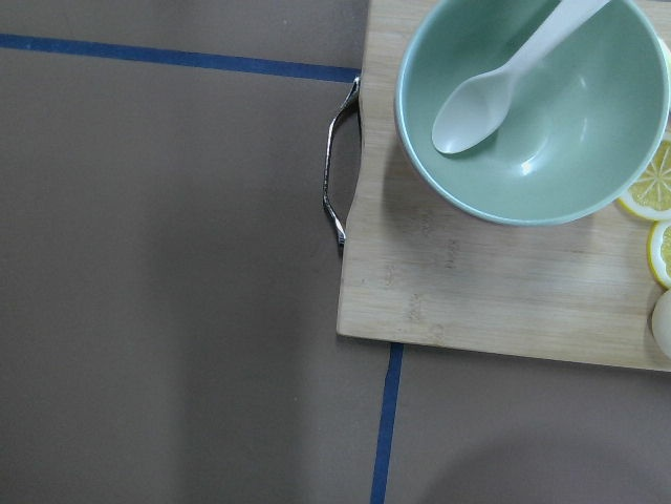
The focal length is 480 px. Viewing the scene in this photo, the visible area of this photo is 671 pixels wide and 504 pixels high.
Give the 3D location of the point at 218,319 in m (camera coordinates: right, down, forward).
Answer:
(-0.084, 0.049, 0.346)

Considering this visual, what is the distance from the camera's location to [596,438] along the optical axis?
13.11 inches

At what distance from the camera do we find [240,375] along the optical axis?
1.135 feet

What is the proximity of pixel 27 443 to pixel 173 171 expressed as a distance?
22.7 cm

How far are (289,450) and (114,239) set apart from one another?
7.72 inches

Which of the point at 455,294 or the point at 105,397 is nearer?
the point at 455,294

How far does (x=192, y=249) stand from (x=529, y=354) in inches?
9.56

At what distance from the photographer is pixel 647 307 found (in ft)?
1.044

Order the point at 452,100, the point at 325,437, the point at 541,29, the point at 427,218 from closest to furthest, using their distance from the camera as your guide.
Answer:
the point at 541,29 < the point at 452,100 < the point at 427,218 < the point at 325,437

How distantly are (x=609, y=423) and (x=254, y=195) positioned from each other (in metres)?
0.292

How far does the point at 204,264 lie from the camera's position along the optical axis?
34.6cm

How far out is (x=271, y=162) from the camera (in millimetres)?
341

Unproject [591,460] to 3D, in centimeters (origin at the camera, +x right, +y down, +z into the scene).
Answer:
(17.6, 14.5, 33.4)

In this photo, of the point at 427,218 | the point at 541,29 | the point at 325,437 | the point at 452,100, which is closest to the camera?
the point at 541,29

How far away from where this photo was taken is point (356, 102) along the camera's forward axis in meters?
0.337

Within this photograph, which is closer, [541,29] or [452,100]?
[541,29]

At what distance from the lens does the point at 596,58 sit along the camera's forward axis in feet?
0.891

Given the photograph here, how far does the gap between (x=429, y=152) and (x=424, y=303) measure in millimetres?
101

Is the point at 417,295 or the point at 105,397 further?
the point at 105,397

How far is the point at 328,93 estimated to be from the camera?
0.338 meters

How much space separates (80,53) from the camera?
1.135ft

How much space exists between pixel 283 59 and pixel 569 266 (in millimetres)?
240

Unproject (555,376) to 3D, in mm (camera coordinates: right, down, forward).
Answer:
(150, 86, 333)
